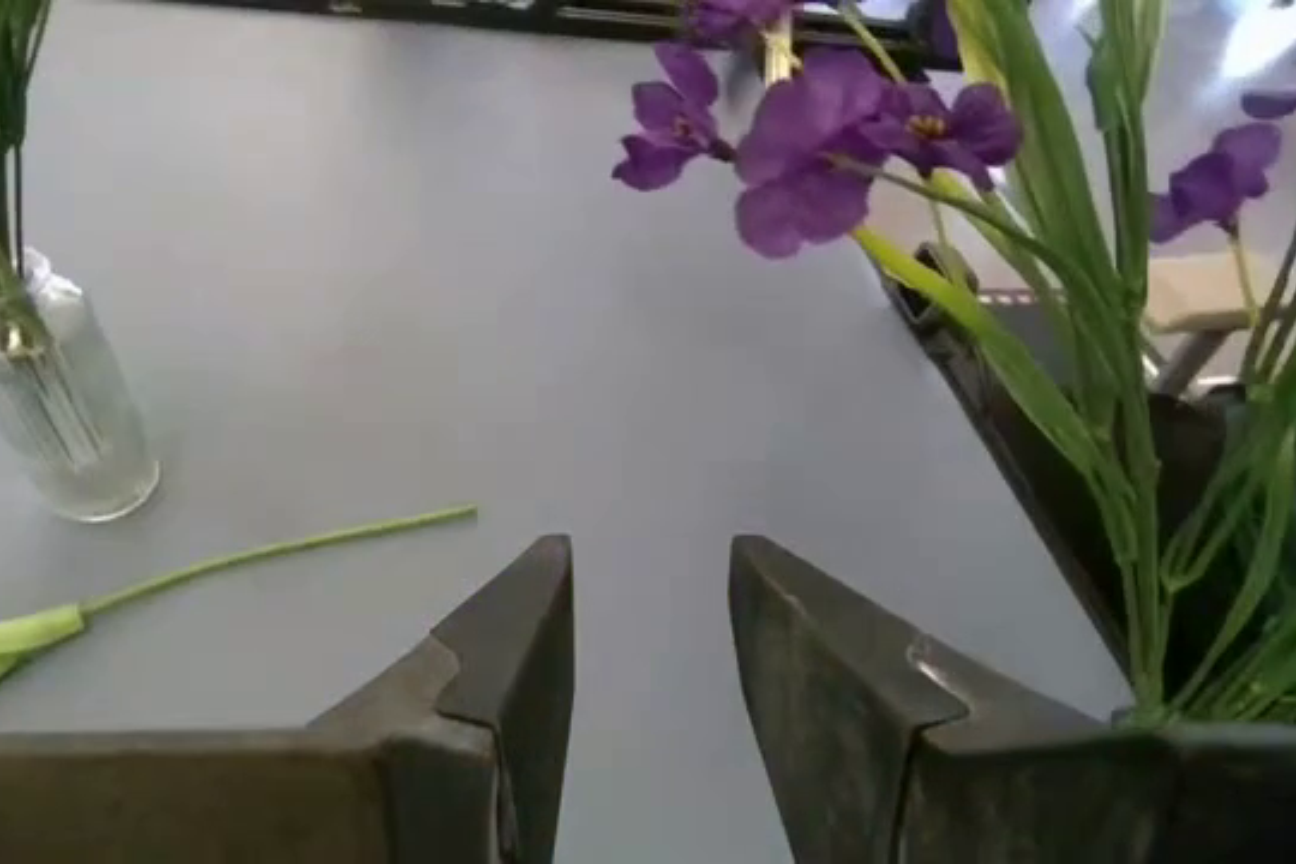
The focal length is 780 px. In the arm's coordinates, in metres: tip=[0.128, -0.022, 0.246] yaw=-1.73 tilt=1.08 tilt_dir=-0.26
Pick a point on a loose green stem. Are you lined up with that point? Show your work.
Loose green stem: pixel (166, 582)
Going straight down, the gripper lands: below the image
Offset right in the image ≈ -0.158 m
Offset up in the image ≈ 0.129 m
Image right, in the arm's axes = (cos(yaw), sin(yaw)) = (cos(-1.73), sin(-1.73)) = (-0.159, -0.987)
Image up, in the arm's axes = (-sin(yaw), cos(yaw)) = (0.987, -0.159)
Move = offset right * image right + offset up * image up = -0.158 * (-0.159, -0.987) + 0.129 * (0.987, -0.159) = (0.152, 0.135) m
New position = tip + move = (0.128, -0.022) + (0.152, 0.135) = (0.280, 0.113) m
Distance to move = sqrt(0.152^2 + 0.135^2) = 0.203 m
Lined up (within 0.02 m)? 0.203 >= 0.02, so no
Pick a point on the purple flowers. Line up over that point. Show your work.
Purple flowers: pixel (814, 121)
Going straight down, the gripper lands: below the image
Offset right in the image ≈ 0.023 m
Offset up in the image ≈ 0.072 m
Image right, in the arm's axes = (cos(yaw), sin(yaw)) = (cos(-1.73), sin(-1.73)) = (-0.159, -0.987)
Image up, in the arm's axes = (-sin(yaw), cos(yaw)) = (0.987, -0.159)
Move = offset right * image right + offset up * image up = 0.023 * (-0.159, -0.987) + 0.072 * (0.987, -0.159) = (0.067, -0.034) m
New position = tip + move = (0.128, -0.022) + (0.067, -0.034) = (0.195, -0.056) m
Distance to move = sqrt(0.067^2 + (-0.034)^2) = 0.075 m
Already lined up (within 0.02 m)? 0.075 >= 0.02, so no
